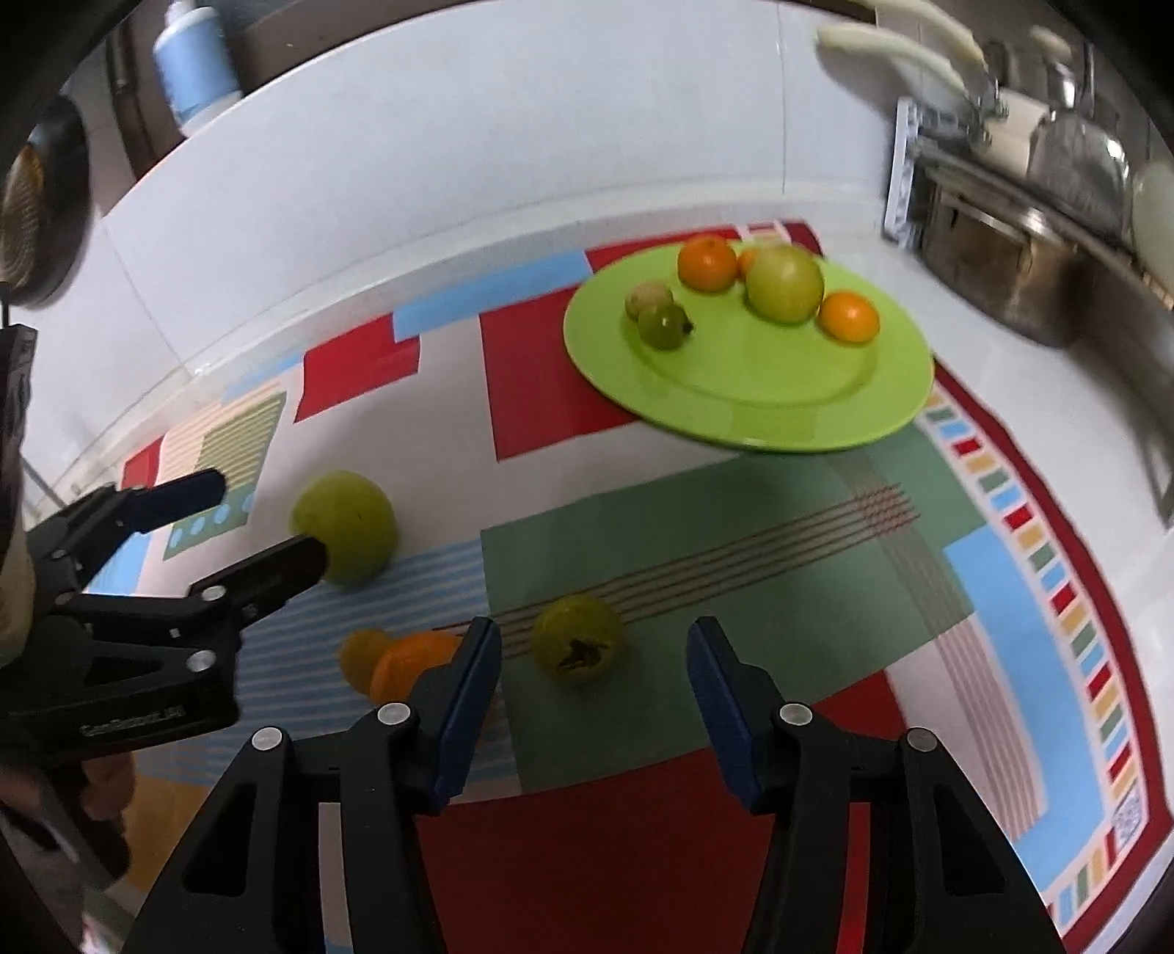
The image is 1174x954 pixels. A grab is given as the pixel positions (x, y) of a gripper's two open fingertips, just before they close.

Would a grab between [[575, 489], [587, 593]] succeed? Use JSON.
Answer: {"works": false, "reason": "misses"}

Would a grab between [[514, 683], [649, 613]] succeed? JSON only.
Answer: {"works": true}

